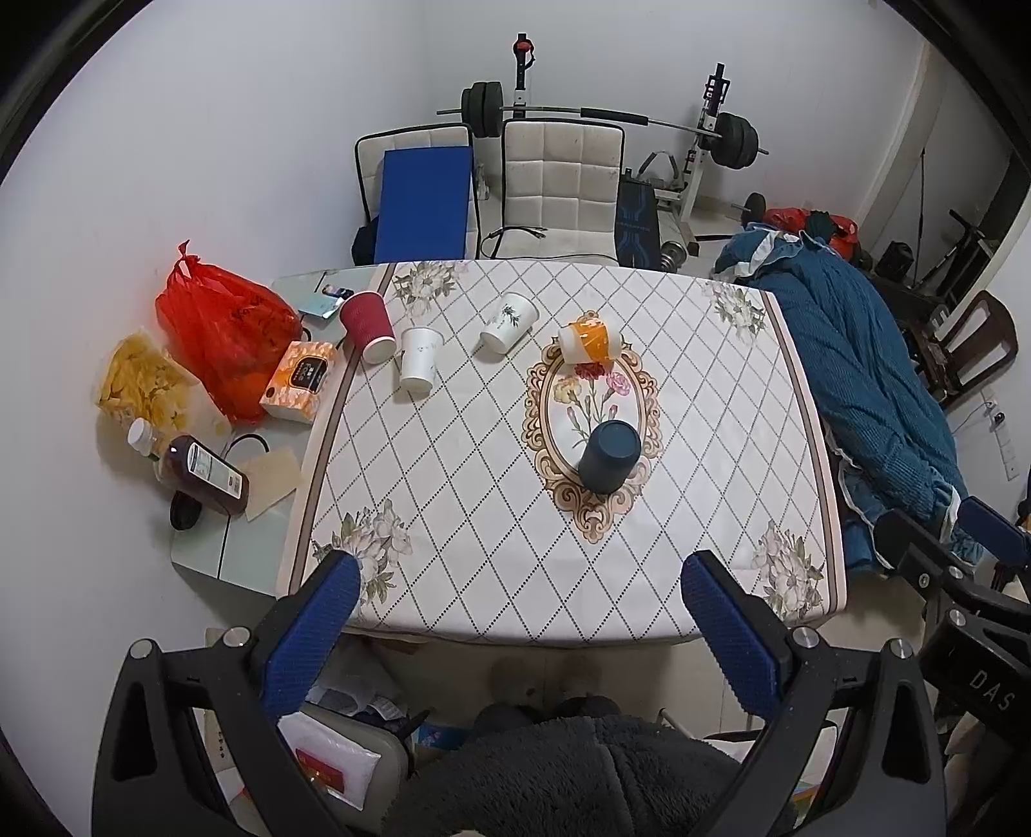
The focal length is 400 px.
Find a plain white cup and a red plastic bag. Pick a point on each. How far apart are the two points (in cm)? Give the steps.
Plain white cup: at (513, 318), depth ≈ 60.4 cm
Red plastic bag: at (227, 326), depth ≈ 50.1 cm
Difference in the image plane ≈ 47.1 cm
Depth difference = 60.4 − 50.1 = 10.3 cm
Distance = √(difference in the image plane² + depth difference²) = √(47.1² + 10.3²) = 48.2 cm
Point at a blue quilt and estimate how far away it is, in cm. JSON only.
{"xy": [803, 268], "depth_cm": 127.4}
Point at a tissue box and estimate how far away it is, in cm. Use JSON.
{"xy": [291, 393], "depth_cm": 55.4}
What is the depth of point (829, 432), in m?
1.077
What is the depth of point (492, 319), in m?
0.614
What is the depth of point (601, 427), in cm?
46.0
